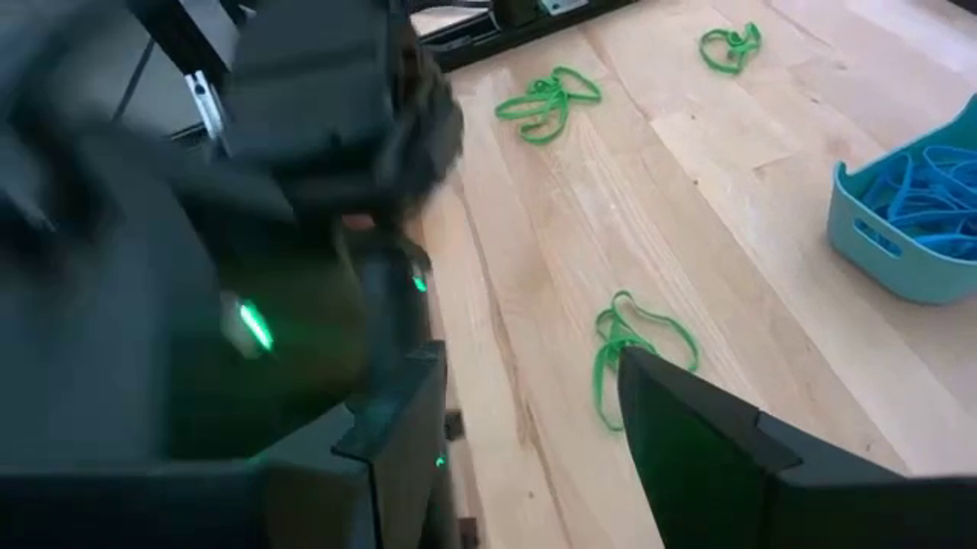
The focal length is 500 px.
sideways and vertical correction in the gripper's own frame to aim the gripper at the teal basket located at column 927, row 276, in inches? 9.6 inches right / 1.7 inches down
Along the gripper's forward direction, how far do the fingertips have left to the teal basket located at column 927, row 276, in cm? 17.1 centimeters
